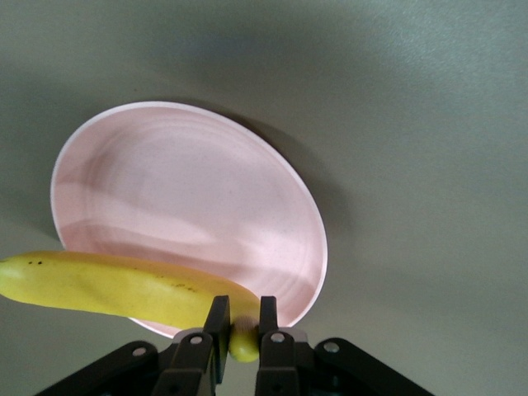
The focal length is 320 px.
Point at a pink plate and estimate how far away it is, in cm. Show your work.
Pixel: (158, 181)
Opposite edges: (60, 152), (326, 247)
Size in pixels = sqrt((326 - 60)^2 + (247 - 152)^2) = 282 px
Physical size: about 18.2 cm
Depth = focal length * physical size / size in pixels = 320 * 18.2 / 282 = 20.7 cm
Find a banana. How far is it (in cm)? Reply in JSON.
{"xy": [166, 293], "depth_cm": 19.4}
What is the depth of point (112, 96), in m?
0.203
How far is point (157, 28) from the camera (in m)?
0.179
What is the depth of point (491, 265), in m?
0.205
